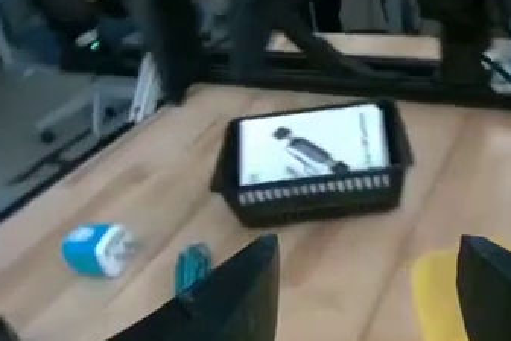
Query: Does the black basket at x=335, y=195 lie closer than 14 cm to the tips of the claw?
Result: Nope
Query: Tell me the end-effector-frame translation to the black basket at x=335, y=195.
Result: 0.7 cm to the left, 9.3 cm down, 25.8 cm forward
